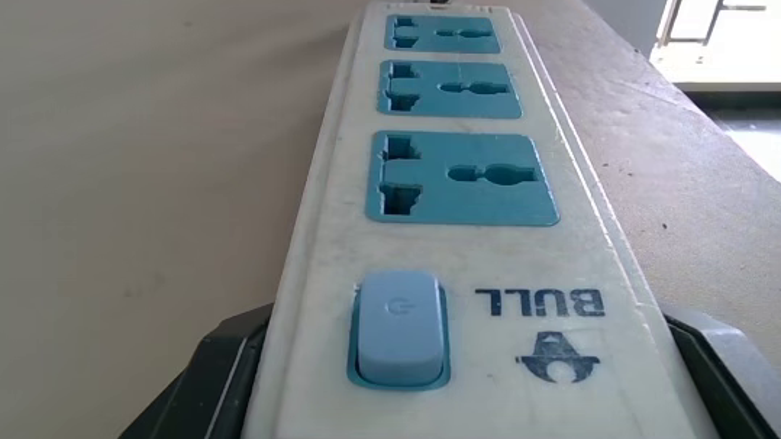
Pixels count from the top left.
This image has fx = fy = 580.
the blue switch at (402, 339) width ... 0.01m
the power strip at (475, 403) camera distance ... 0.07m
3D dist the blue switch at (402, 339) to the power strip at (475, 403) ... 0.01m
